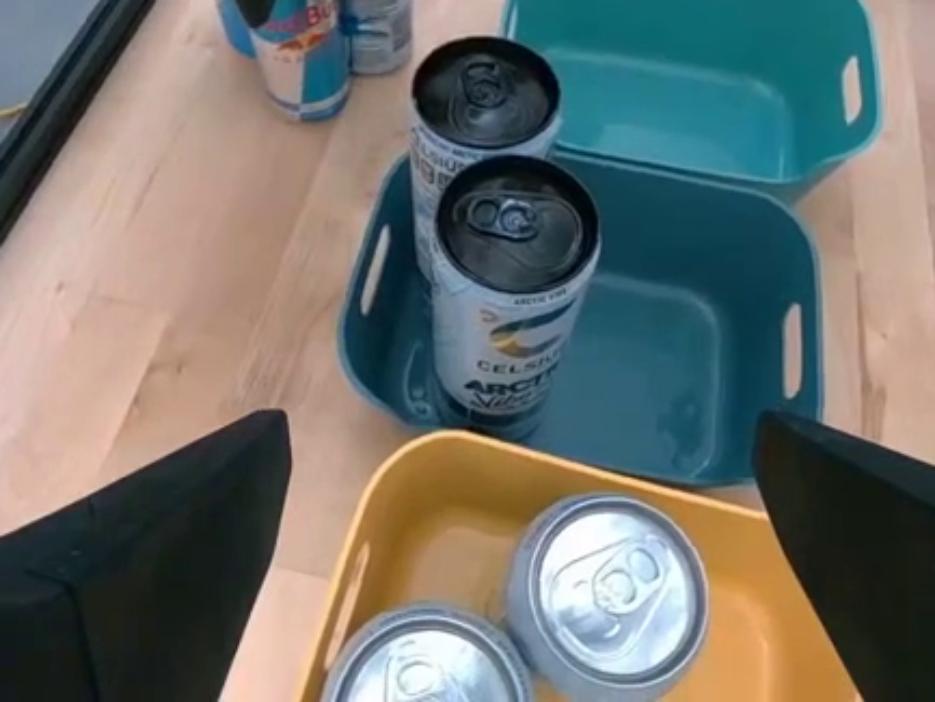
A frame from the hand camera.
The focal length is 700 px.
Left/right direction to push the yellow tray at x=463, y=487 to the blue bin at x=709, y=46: right.
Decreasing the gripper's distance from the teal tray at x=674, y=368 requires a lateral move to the right.
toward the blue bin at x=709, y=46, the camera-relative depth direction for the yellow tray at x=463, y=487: farther
